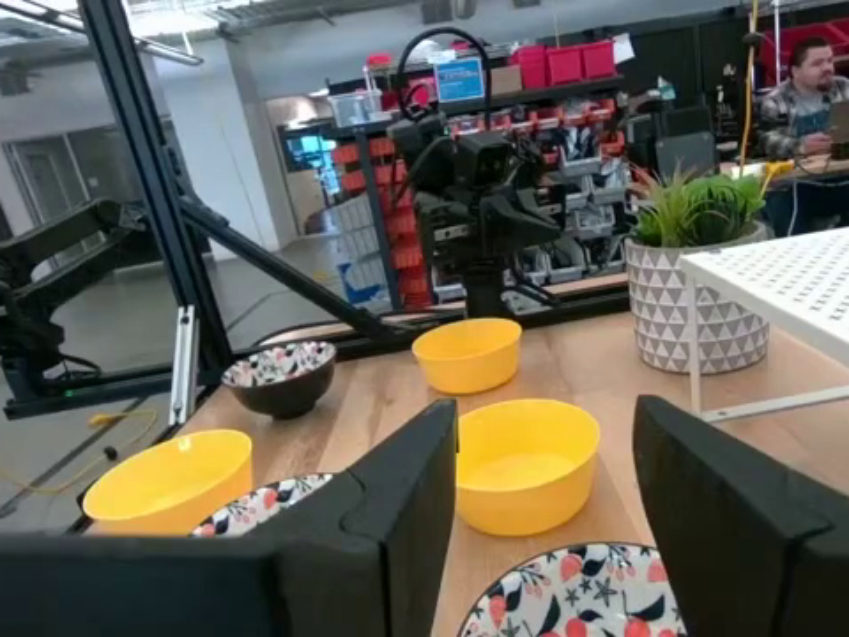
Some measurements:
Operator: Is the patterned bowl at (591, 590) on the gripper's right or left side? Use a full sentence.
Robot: Measured against the claw, the patterned bowl at (591, 590) lies right.
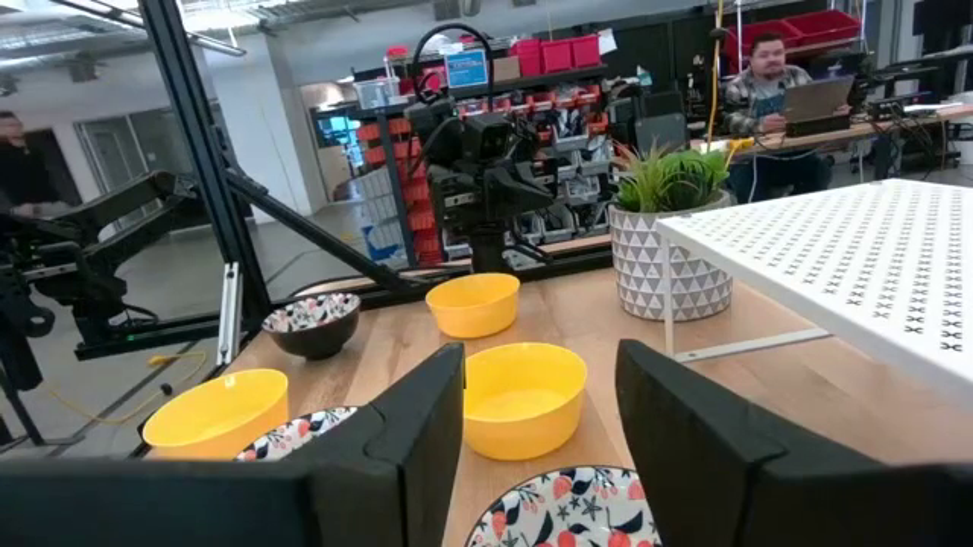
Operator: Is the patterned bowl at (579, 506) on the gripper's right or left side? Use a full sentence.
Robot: Measured against the claw, the patterned bowl at (579, 506) lies right.
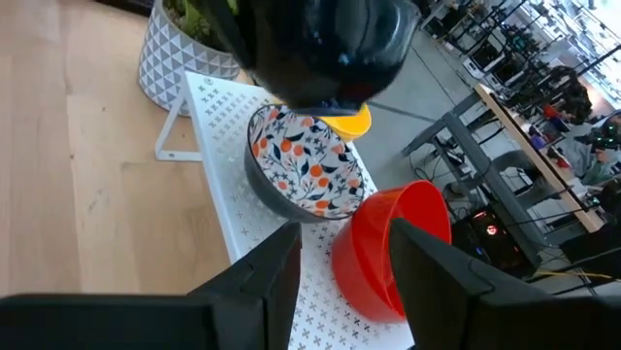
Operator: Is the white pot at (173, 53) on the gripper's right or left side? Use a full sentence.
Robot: Measured against the claw, the white pot at (173, 53) lies left.
